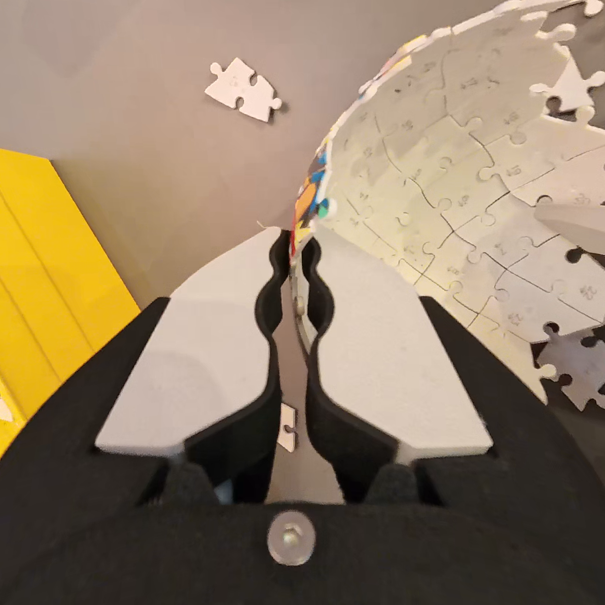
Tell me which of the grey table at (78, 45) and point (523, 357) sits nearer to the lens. Point (523, 357), it seems.
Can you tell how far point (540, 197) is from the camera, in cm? 15.7 cm from the camera.
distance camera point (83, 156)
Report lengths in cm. Point (83, 156) sits about 24.6 cm away.
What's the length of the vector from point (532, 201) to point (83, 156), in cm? About 25.7 cm apart.
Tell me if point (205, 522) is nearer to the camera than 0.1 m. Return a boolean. True
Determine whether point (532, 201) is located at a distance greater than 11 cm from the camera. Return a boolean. True
